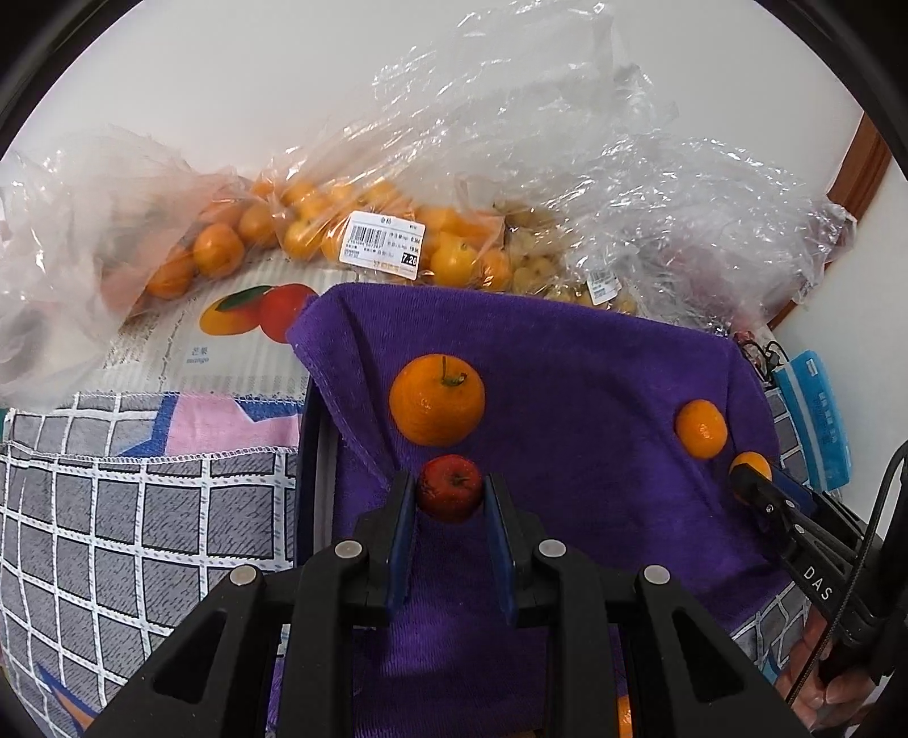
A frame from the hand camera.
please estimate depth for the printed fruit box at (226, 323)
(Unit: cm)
Roughly 18 cm from the viewpoint.
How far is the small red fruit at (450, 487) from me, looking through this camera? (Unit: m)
Roughly 0.11 m.
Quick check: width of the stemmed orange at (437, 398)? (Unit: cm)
Probably around 4 cm.
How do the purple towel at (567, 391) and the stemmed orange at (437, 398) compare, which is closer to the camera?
The stemmed orange is closer to the camera.
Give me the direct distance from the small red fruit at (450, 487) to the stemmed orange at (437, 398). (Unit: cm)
My estimate is 5 cm.
